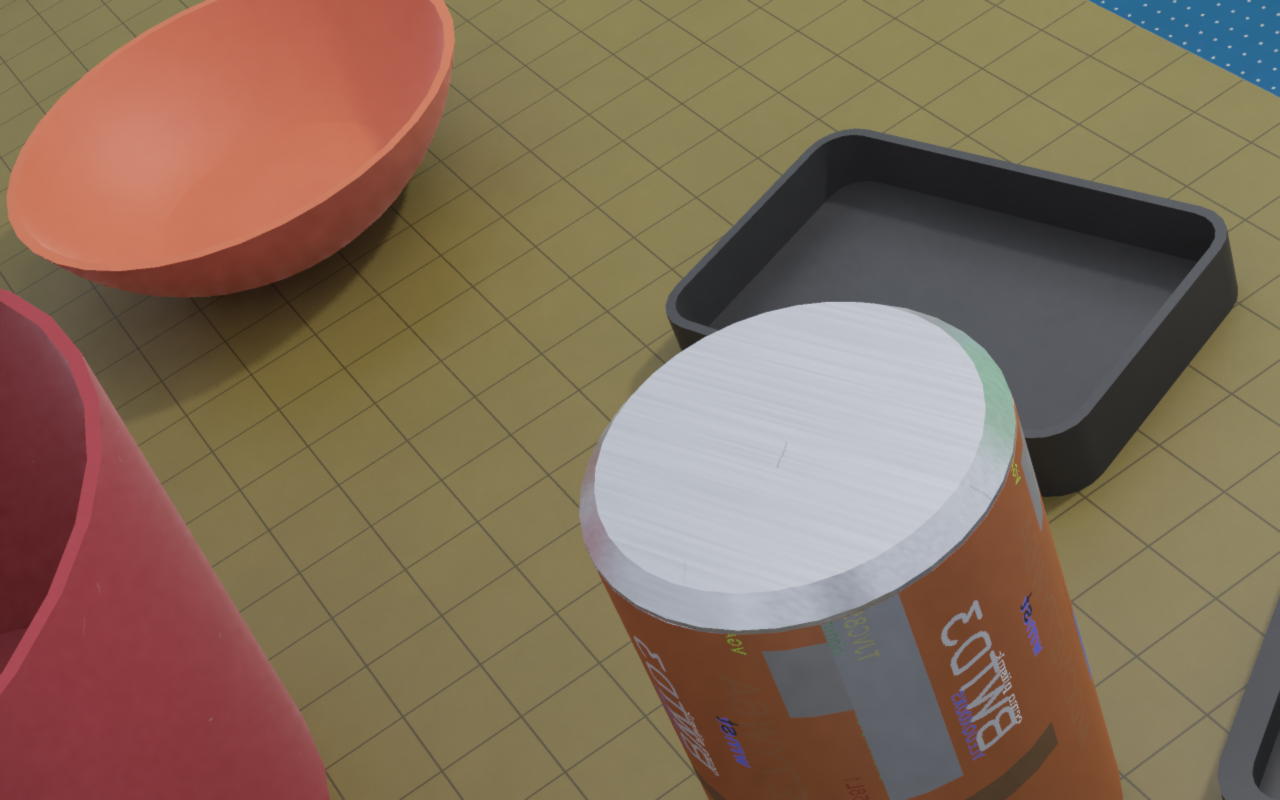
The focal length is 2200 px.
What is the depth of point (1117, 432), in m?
0.483
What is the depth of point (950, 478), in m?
0.341
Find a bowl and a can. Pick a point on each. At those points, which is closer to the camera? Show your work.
Bowl: pixel (234, 143), depth ≈ 69.2 cm
Can: pixel (845, 567), depth ≈ 33.5 cm
Depths: 33.5 < 69.2
Closer: can
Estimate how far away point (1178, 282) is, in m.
0.515
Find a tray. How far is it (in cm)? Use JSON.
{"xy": [992, 269], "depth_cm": 54.0}
